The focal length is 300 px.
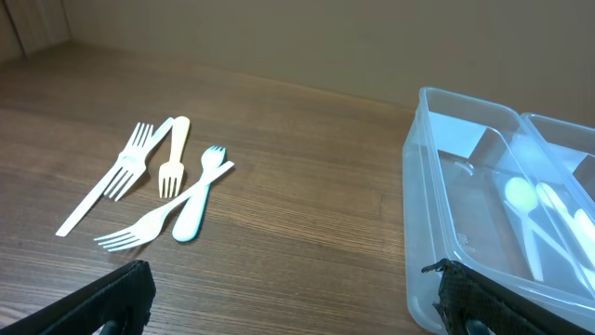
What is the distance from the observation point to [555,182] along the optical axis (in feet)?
0.996

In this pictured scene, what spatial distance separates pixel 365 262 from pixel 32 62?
630 millimetres

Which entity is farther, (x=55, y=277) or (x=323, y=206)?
(x=323, y=206)

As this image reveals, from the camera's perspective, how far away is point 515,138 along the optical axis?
39.3 centimetres

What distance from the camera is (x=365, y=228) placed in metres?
0.331

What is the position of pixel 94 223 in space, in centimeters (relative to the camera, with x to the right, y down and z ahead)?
(-19.2, 5.2, 28.2)

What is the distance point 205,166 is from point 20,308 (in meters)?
0.202

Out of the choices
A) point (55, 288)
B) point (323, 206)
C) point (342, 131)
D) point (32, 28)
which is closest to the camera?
point (55, 288)

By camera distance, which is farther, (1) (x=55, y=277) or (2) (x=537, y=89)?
(2) (x=537, y=89)

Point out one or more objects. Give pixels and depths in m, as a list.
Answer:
- container [437, 186]: 0.248 m

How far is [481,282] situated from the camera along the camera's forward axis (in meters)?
0.076

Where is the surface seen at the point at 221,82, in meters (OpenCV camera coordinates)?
(-0.142, -0.160, 0.561)

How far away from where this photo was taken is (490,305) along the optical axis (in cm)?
7.1

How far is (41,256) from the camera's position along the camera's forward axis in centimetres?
24.9

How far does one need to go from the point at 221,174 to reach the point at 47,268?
0.587 ft

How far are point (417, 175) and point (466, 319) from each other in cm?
25.9

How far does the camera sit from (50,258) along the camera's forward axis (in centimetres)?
24.9

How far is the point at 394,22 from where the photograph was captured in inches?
20.42
